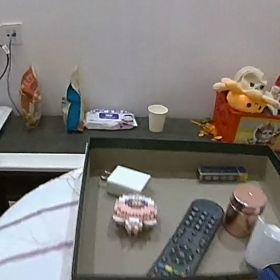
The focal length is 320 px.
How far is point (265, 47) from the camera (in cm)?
114.2
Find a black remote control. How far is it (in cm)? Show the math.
Location: (186, 239)
Endpoints: (173, 234), (205, 254)
Apparent size = sqrt((205 - 173)^2 + (254 - 234)^2) = 38 px
Actual size ≈ 4.4 cm
Depth = focal length * actual size / apparent size = 320 * 4.4 / 38 = 37.1 cm
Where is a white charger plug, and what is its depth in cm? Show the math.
Location: (126, 178)
Endpoints: (108, 177), (143, 188)
Apparent size = sqrt((143 - 108)^2 + (188 - 177)^2) = 37 px
Actual size ≈ 5.0 cm
Depth = focal length * actual size / apparent size = 320 * 5.0 / 37 = 43.2 cm
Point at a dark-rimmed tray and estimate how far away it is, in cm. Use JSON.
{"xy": [274, 198], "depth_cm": 43.2}
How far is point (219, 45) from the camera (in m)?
1.141
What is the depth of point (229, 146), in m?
0.461
